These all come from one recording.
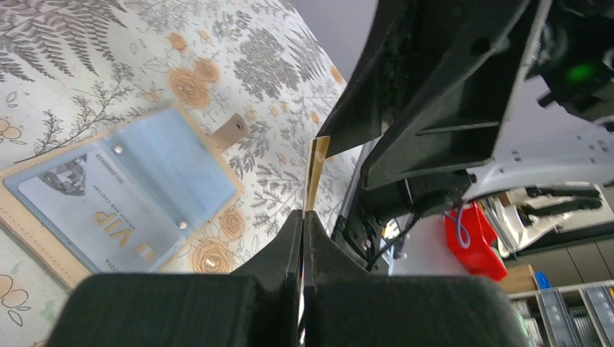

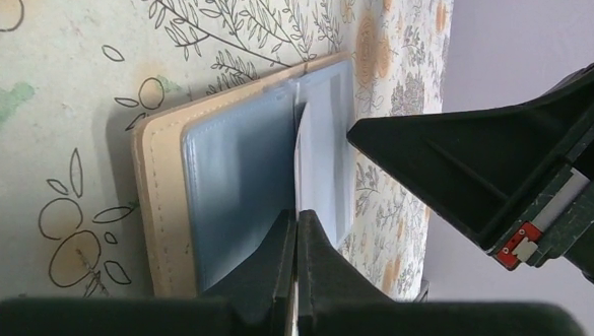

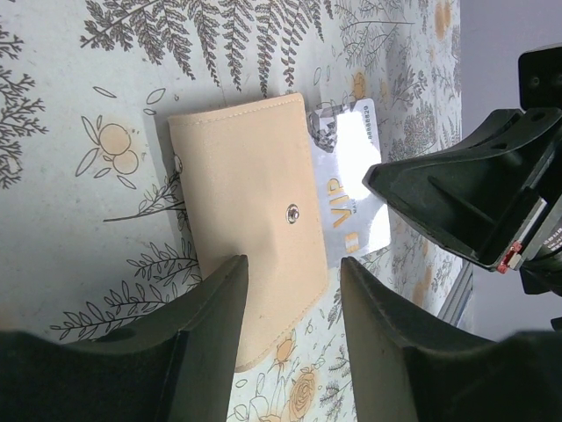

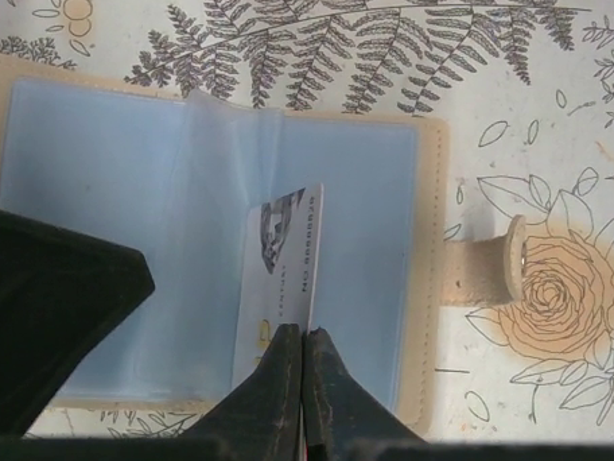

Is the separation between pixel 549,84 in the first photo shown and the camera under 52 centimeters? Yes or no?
Yes

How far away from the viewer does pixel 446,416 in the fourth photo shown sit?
Approximately 18.3 centimeters

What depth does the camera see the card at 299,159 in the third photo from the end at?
Approximately 17.4 centimeters

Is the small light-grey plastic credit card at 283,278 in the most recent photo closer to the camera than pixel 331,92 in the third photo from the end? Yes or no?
Yes

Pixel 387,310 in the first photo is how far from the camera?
Approximately 3.1 centimeters

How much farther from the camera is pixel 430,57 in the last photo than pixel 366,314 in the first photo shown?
17.5 centimeters

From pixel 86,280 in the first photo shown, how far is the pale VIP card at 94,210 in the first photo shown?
Approximately 20.8 centimeters

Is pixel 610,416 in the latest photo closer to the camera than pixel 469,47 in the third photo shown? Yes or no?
Yes

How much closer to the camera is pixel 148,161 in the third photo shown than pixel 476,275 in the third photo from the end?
49.9 centimeters

